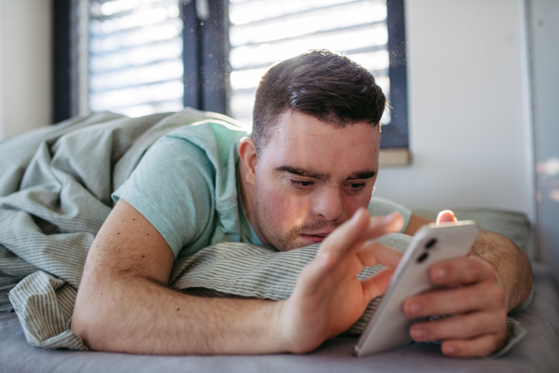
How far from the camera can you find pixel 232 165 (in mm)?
760

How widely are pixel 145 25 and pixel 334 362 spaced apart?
178 centimetres

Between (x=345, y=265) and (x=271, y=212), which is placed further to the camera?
(x=271, y=212)

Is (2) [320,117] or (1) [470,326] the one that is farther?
(2) [320,117]

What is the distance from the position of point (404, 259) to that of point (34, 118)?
7.17 feet

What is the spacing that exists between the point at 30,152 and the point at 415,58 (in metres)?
0.88

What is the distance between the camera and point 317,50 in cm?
70

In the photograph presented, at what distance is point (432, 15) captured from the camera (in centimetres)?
72

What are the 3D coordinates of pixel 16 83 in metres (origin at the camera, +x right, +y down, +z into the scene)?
(-1.26, -0.49, 1.92)

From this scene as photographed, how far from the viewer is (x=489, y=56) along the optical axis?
29.6 inches

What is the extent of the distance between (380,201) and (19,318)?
0.69m

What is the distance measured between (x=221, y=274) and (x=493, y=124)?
0.66 metres

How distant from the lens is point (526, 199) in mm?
1225

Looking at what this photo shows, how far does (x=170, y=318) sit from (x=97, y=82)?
6.22 ft

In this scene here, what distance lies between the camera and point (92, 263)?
529 millimetres

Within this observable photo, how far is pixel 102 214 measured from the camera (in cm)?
78

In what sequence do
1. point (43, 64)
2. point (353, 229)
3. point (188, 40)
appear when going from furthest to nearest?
1. point (43, 64)
2. point (188, 40)
3. point (353, 229)

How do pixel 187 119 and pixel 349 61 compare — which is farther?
pixel 187 119

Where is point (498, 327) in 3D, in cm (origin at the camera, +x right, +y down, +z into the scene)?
(22, 14, 39)

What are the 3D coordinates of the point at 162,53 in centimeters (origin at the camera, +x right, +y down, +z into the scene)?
(-52, -59, 179)

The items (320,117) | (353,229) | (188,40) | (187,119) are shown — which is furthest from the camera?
(188,40)

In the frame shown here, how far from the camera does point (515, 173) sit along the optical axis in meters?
1.11

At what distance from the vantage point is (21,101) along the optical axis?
1956mm
